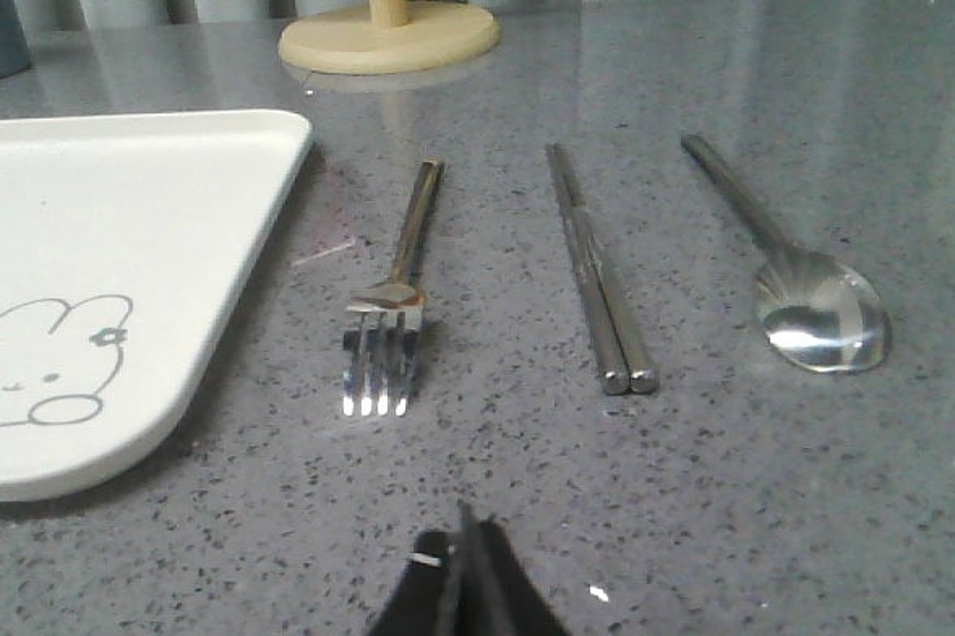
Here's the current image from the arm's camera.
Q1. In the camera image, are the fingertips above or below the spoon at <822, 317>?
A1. below

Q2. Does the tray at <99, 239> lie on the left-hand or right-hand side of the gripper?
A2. left

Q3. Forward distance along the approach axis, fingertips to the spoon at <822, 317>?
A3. 0.133 metres

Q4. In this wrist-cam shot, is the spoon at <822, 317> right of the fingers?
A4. yes

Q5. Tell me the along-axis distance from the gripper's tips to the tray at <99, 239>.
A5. 0.219 metres

